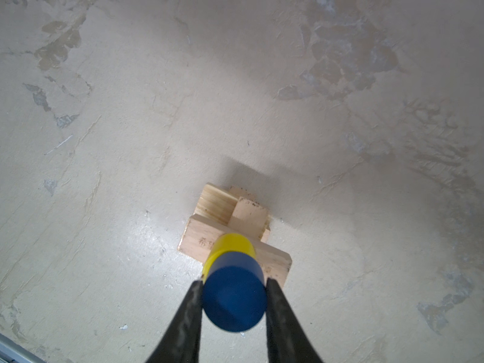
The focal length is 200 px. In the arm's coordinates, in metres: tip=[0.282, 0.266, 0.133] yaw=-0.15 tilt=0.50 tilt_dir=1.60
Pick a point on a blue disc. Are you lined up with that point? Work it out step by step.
Blue disc: at (234, 289)
Spot straight below the gripper: (231, 295)
Gap right in the picture ~ 0.001 m
Gap up in the picture ~ 0.004 m
Picture right, in the arm's axes = (cos(yaw), sin(yaw)) = (cos(-0.15), sin(-0.15)) = (0.989, -0.149)
Picture up, in the arm's axes = (-sin(yaw), cos(yaw)) = (0.149, 0.989)
Move = gap right * picture right + gap up * picture up = 0.001 * (0.989, -0.149) + 0.004 * (0.149, 0.989) = (0.002, 0.004) m
Goal = tip + move = (0.282, 0.266) + (0.002, 0.004) = (0.284, 0.270) m
Distance to move = sqrt(0.002**2 + 0.004**2) = 0.004 m
Lined up (within 0.02 m)? 0.004 < 0.02, so yes
